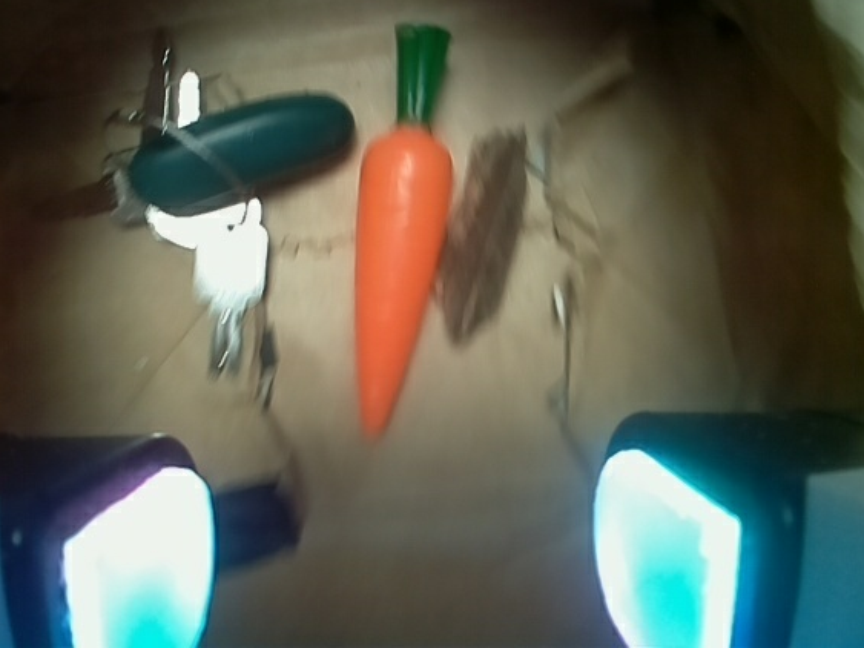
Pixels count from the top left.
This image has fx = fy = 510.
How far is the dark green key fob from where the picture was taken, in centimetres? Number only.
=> 16
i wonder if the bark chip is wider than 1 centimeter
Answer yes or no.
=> yes
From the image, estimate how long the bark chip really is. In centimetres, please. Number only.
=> 8
